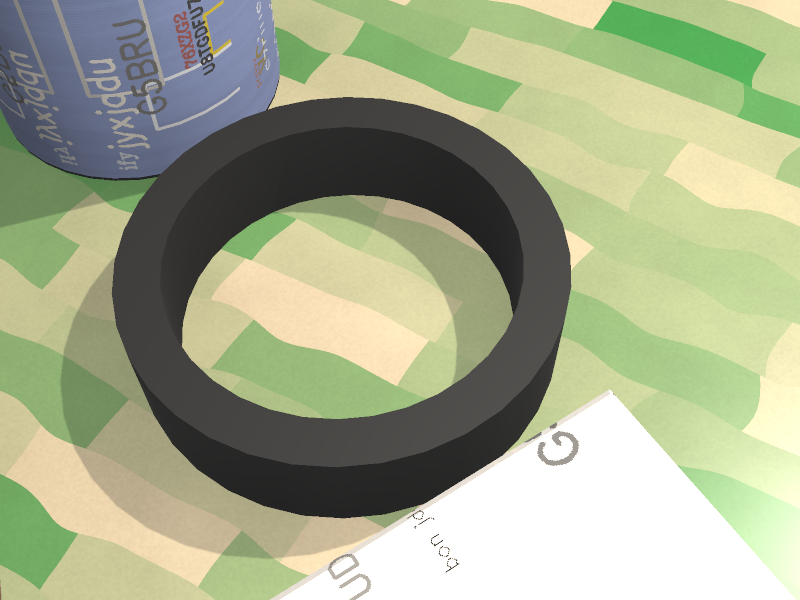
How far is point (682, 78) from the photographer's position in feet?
0.897

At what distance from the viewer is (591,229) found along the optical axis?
0.799ft

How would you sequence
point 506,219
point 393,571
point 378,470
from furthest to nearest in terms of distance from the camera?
point 506,219
point 378,470
point 393,571

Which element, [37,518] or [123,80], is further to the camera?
[123,80]

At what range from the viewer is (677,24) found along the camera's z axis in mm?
286

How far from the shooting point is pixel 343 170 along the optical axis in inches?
9.56

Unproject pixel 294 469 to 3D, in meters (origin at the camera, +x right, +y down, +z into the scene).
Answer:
(-0.019, 0.031, 0.184)

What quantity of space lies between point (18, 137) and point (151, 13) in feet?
0.210

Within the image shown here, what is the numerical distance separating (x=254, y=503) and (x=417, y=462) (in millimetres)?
39

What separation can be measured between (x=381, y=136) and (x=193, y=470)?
87 mm

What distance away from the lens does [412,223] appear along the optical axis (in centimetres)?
24.5

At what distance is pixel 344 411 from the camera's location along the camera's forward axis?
0.707 feet

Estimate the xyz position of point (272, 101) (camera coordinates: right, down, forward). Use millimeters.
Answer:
(-34, -54, 270)

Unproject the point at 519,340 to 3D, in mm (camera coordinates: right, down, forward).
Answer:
(24, 8, 197)

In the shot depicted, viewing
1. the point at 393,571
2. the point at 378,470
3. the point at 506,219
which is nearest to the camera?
the point at 393,571

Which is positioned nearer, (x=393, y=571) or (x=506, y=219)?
(x=393, y=571)

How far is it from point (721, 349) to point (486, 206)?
0.062 metres

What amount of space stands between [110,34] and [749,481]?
163mm

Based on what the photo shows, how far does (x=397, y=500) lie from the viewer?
0.198 metres

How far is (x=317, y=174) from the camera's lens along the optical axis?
0.243 meters

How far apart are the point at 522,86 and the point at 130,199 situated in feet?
0.356

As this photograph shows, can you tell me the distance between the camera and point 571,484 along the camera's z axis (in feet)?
0.329
